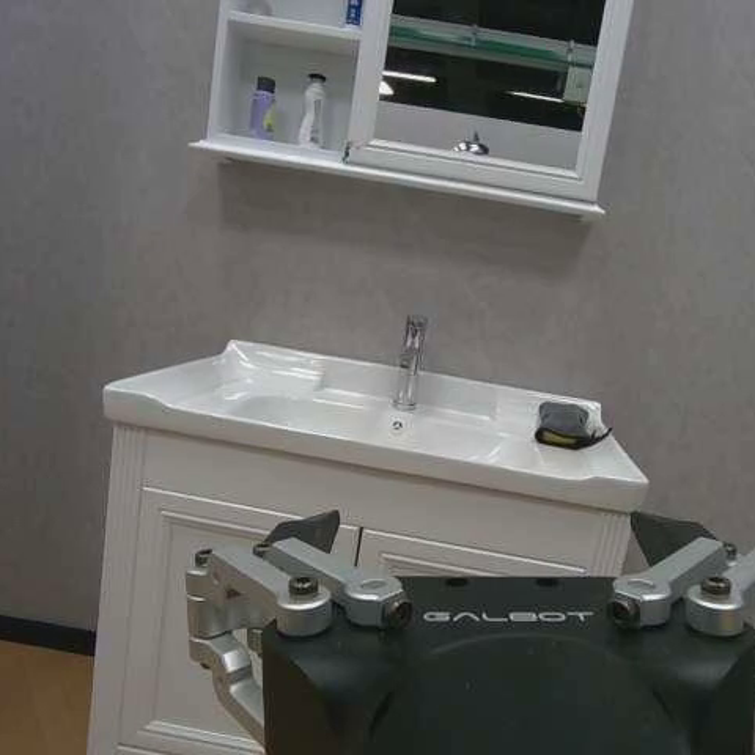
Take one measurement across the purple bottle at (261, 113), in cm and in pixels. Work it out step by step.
True size ≈ 10.8 cm
Endpoints: (261, 77), (261, 137)
Apparent size = 137 - 77 = 60 px
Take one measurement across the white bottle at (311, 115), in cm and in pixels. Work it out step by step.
True size ≈ 12.9 cm
Endpoints: (310, 145), (313, 74)
Apparent size = sqrt((313 - 310)^2 + (145 - 74)^2) = 71 px
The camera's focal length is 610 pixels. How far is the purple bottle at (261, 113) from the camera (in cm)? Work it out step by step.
Distance from the camera = focal length * true size / apparent size = 610 * 10.8 / 60 = 109.8 cm
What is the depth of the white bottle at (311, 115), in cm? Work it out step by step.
Distance from the camera = focal length * true size / apparent size = 610 * 12.9 / 71 = 110.8 cm
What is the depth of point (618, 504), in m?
0.782
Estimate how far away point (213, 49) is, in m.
1.124
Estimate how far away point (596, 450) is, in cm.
93.6
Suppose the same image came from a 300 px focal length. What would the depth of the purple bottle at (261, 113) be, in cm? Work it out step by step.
Distance from the camera = focal length * true size / apparent size = 300 * 10.8 / 60 = 54.0 cm
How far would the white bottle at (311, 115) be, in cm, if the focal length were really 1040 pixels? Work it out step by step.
Distance from the camera = focal length * true size / apparent size = 1040 * 12.9 / 71 = 189.0 cm
